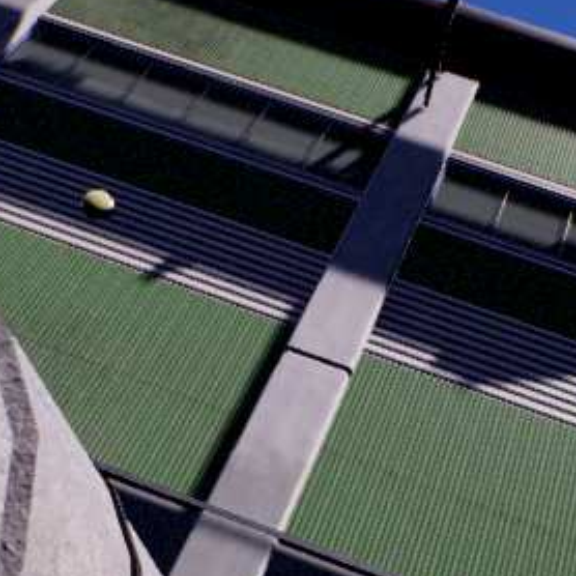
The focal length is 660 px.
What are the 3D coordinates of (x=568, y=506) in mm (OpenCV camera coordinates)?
(3636, 2814, 7895)

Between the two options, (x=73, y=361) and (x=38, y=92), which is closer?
(x=73, y=361)

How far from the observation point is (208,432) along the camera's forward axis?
8591mm

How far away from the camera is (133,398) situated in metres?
8.90

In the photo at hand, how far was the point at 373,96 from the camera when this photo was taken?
12.9 meters

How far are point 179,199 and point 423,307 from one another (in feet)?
13.9

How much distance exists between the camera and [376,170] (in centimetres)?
1144

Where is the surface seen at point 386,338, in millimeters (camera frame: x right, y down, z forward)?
(1444, 761, 9539)

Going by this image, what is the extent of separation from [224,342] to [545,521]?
496 cm

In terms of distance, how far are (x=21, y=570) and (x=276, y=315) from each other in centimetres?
833

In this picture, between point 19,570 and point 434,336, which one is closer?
point 19,570

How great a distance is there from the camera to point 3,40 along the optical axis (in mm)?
13301

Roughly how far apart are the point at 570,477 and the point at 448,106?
7201mm

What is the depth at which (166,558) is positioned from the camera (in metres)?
7.55

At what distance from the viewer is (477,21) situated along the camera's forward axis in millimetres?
11420

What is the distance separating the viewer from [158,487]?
784 centimetres

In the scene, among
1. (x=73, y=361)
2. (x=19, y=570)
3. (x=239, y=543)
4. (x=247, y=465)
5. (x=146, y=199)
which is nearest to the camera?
(x=19, y=570)

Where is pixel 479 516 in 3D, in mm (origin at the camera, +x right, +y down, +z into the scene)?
(2420, 2888, 7818)

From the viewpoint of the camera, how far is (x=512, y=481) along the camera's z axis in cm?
812

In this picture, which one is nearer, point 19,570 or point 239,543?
point 19,570

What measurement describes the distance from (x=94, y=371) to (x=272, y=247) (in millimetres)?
3250

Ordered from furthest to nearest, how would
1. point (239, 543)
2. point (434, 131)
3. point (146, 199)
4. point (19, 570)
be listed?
1. point (434, 131)
2. point (146, 199)
3. point (239, 543)
4. point (19, 570)

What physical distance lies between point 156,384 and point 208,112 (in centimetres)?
565
